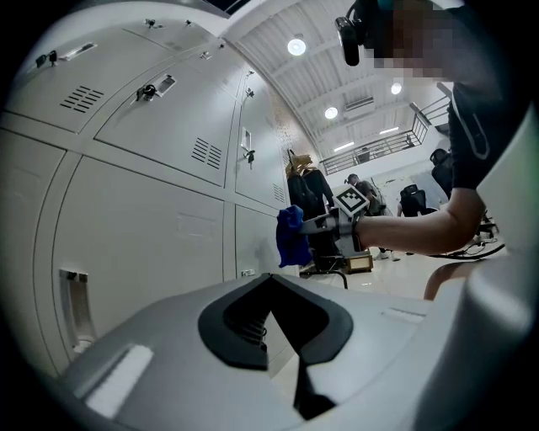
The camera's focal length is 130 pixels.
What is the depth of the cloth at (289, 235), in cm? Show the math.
Actual size ≈ 6.8 cm
Opposite edges: (276, 237), (304, 234)
Size in pixels = √((304 - 276)² + (237 - 234)²) = 28 px
Distance = focal length · actual size / size in pixels = 130 · 6.8 / 28 = 31.6 cm
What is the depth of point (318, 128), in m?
3.862
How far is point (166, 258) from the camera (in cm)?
14.6
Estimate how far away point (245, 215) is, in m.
0.302
